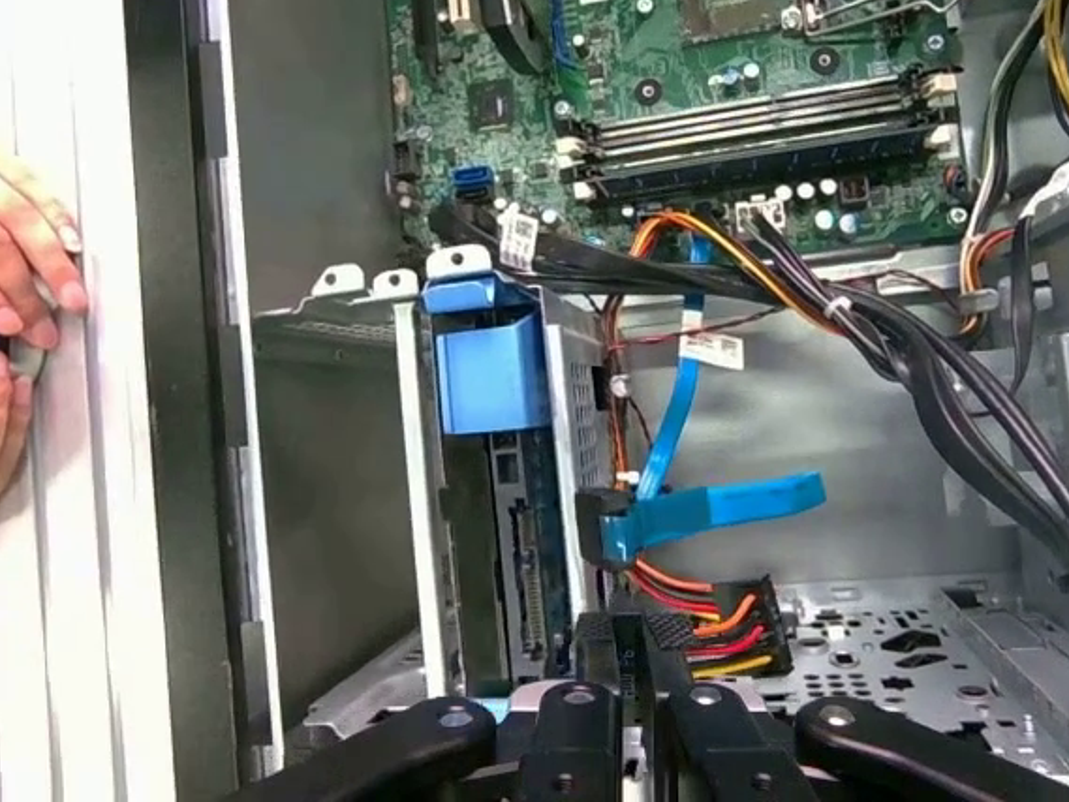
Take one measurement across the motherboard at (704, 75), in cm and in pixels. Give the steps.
Physical span ≈ 24.2 cm
Edge pixels: (394, 77), (954, 74)
Span in pixels = √((954 - 394)² + (77 - 74)²) = 560 px
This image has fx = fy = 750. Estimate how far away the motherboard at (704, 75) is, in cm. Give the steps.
Depth = focal length · physical span / span in pixels = 750 · 24.2 / 560 = 32.4 cm
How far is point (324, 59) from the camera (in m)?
0.28
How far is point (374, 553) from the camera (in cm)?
28.9
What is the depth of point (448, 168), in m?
0.34
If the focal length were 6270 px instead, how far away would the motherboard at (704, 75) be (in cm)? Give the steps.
Depth = focal length · physical span / span in pixels = 6270 · 24.2 / 560 = 271.0 cm
